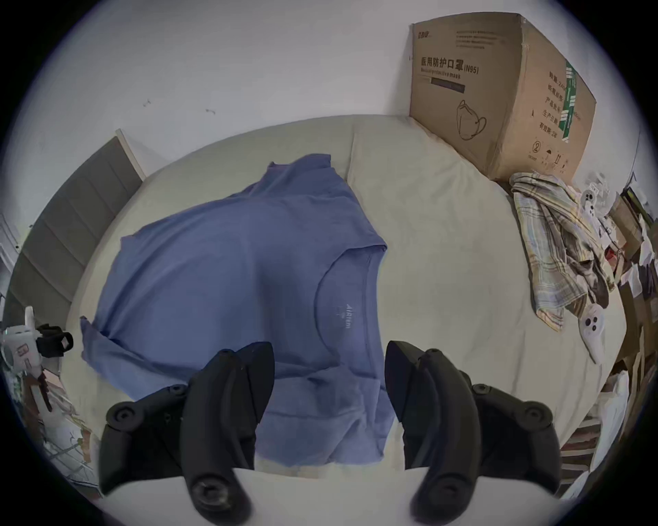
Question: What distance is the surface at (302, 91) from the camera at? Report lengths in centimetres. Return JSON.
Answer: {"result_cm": 62.4}

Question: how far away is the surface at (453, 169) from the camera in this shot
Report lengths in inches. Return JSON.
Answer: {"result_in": 15.2}

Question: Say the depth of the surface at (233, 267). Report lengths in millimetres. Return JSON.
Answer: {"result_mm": 256}

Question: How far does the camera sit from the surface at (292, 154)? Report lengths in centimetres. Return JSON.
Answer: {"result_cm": 47.0}

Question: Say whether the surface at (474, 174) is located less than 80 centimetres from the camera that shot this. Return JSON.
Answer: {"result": true}

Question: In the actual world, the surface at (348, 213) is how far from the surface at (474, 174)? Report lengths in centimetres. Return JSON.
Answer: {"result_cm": 38.2}

